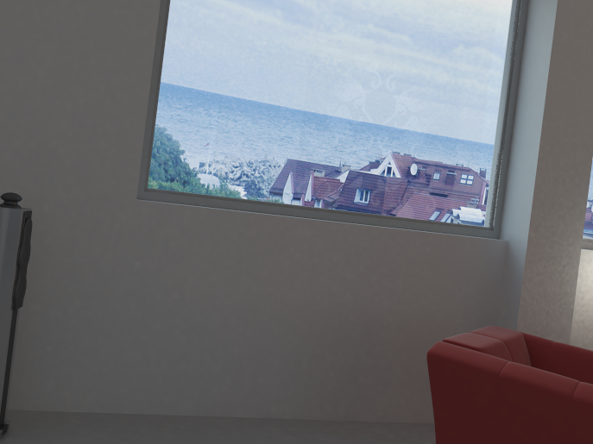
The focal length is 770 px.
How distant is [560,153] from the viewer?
486cm

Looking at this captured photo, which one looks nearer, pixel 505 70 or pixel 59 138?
pixel 59 138

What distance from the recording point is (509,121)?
507 centimetres

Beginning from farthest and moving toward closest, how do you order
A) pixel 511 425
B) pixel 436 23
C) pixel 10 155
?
pixel 436 23 > pixel 10 155 > pixel 511 425

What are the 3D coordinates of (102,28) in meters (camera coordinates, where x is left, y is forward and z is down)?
(1.06, 4.09, -1.05)

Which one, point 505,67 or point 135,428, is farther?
point 505,67

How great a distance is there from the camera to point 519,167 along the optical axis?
4976 mm

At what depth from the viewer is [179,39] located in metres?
4.35

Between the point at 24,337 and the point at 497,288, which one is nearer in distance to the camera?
the point at 24,337

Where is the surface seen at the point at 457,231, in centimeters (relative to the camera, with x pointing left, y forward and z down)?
(-104, 501, 6)

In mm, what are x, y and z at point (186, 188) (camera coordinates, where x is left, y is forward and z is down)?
(645, 4437, -197)

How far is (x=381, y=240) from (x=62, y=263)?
1.89 meters

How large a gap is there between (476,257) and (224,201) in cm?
167

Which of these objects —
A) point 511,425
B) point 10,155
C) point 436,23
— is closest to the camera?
point 511,425

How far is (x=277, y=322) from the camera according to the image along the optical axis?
4.55m

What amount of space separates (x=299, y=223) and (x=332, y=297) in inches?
19.6

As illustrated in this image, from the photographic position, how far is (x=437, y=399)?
3.60m

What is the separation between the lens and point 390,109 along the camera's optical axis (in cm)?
481

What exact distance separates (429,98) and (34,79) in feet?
7.94

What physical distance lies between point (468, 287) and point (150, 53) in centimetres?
245

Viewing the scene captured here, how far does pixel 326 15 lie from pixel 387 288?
67.5 inches

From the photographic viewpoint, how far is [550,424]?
10.9 feet

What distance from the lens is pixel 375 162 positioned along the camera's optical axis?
4.81m
